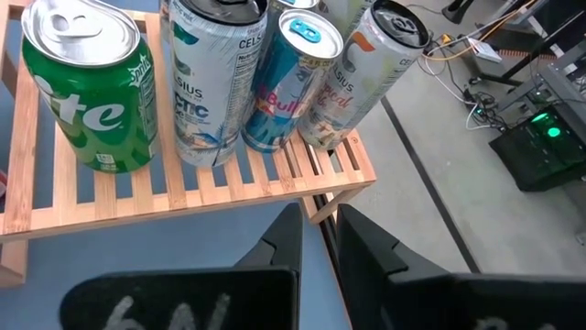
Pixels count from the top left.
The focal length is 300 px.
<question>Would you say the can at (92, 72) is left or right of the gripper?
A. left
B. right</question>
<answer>A.</answer>
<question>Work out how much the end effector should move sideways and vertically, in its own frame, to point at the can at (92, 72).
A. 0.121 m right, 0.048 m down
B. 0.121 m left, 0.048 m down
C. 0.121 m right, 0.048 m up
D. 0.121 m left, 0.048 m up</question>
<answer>D.</answer>
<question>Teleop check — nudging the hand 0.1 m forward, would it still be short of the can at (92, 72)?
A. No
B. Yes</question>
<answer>A.</answer>
